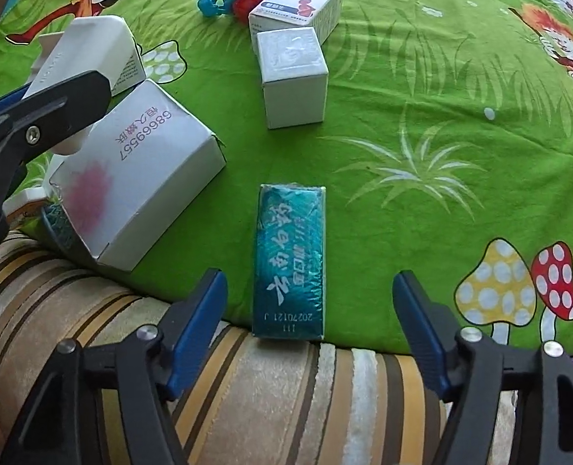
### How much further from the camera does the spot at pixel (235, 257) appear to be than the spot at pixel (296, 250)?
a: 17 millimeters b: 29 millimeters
b

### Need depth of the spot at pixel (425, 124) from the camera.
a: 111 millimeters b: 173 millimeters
b

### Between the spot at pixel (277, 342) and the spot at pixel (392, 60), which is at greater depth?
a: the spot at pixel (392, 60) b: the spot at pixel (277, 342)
a

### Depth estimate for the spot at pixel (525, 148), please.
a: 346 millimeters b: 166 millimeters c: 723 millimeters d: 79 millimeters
b

